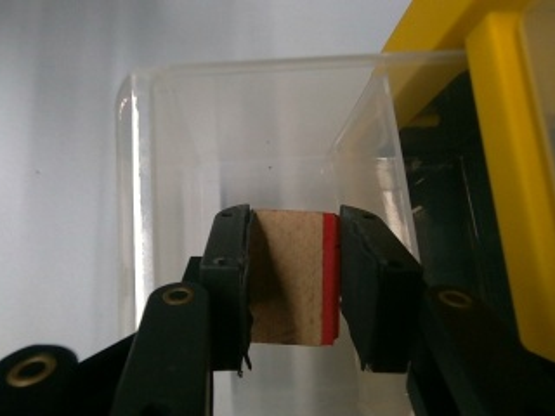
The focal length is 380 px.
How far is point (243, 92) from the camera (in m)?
0.12
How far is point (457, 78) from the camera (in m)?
0.12
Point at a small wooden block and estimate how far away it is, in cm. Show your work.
Position in the image: (293, 236)
Opposite edges: (294, 212), (294, 344)
Apparent size = 344 − 212 = 132 px
Physical size ≈ 3.1 cm
Depth = focal length × physical size / apparent size = 380 × 3.1 / 132 = 8.9 cm
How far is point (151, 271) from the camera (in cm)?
9.2
